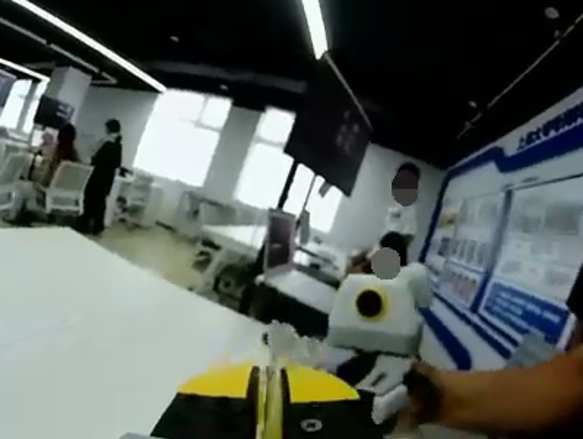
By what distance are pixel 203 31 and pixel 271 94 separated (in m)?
1.626

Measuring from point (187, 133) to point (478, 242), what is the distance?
454.7cm

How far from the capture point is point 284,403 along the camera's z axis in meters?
0.080

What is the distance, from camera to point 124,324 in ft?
2.002

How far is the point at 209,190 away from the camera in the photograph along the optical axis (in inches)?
188.74

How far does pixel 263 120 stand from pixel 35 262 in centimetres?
453.5

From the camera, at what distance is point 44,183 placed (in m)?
2.451

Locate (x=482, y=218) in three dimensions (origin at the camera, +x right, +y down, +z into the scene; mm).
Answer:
(1856, -7, 2586)

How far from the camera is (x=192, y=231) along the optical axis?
182.60 inches

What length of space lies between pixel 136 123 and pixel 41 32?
100.53 inches

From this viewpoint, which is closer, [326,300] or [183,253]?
[326,300]

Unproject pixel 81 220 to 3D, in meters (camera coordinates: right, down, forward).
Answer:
(-2.394, 0.009, 2.951)

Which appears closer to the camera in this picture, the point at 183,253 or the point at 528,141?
the point at 528,141

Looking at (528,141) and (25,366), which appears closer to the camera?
(25,366)

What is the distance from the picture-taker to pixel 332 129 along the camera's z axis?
104.4 cm

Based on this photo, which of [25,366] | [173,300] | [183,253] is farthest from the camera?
[183,253]

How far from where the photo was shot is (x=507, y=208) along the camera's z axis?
214.4 centimetres

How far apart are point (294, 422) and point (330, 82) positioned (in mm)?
1005

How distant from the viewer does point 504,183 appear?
2.311 m

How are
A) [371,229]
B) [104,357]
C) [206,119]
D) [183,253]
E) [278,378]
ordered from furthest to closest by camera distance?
[206,119] > [371,229] > [183,253] > [104,357] > [278,378]

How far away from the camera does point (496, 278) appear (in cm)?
197.6

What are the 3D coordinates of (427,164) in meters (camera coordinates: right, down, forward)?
(2.138, -0.849, 4.478)

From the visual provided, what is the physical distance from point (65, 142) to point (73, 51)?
2.963m
